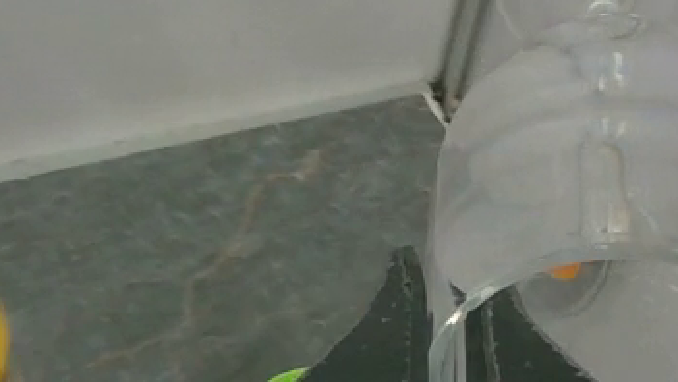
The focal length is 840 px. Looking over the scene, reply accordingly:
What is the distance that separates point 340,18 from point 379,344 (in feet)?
2.169

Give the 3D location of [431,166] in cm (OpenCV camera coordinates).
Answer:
(8.6, -2.2, 75.7)

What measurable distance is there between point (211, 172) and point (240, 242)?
0.245 feet

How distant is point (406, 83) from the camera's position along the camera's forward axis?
81.8cm

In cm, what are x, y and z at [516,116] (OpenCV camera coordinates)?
(3.2, -1.3, 14.8)

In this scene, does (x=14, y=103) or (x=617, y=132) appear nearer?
(x=617, y=132)

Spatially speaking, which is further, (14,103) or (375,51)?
(375,51)

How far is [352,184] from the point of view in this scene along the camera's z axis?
74.1 centimetres

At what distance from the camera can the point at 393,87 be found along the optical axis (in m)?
0.814

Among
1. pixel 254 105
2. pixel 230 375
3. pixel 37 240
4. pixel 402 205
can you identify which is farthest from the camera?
pixel 254 105

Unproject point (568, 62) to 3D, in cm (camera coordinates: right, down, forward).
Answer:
(4.3, -2.4, 15.2)

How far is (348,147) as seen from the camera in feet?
2.508

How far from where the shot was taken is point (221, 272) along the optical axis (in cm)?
67.8

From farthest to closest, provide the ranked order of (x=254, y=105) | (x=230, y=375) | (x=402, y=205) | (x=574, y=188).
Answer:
(x=254, y=105)
(x=402, y=205)
(x=230, y=375)
(x=574, y=188)

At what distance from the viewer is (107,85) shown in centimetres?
71.5

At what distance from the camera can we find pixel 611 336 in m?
0.145

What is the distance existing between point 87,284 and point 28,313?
0.045 m

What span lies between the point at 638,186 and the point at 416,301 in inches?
1.65

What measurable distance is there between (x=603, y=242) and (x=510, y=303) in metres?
0.019

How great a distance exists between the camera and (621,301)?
145mm

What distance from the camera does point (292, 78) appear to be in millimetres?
778

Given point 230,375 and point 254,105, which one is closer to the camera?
point 230,375

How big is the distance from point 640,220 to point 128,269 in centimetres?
59.3
